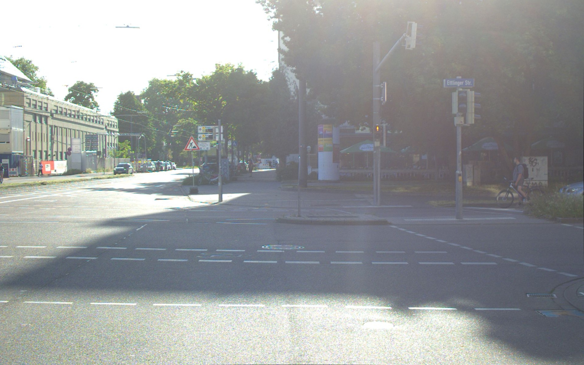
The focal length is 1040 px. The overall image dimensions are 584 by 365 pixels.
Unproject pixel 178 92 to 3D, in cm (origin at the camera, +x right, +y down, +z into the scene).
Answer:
(-844, -649, 7896)

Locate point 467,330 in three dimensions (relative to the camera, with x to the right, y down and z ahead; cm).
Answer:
(171, 145, 1007)

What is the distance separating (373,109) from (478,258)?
28.7 m

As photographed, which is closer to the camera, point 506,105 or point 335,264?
point 335,264

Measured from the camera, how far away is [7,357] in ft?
27.3

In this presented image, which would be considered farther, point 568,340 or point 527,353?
point 568,340

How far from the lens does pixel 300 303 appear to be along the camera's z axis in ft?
38.8

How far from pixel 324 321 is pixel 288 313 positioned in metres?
0.59

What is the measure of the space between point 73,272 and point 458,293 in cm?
538

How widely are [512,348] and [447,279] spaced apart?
543 cm

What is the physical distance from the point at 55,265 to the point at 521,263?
7.24 m

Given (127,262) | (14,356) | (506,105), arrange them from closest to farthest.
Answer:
1. (14,356)
2. (127,262)
3. (506,105)

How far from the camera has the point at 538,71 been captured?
1695 inches

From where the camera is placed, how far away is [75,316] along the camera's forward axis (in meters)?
10.6

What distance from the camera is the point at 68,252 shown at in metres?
17.4

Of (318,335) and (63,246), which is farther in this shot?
(63,246)

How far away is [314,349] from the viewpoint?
8917 millimetres

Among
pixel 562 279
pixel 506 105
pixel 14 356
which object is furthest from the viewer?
pixel 506 105

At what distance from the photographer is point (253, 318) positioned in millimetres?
10597

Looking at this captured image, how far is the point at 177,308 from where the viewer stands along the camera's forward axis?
11227 millimetres

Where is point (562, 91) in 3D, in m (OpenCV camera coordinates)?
(11.43, -3.63, 43.78)

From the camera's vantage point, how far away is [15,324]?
9938mm

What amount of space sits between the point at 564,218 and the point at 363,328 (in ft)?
50.8
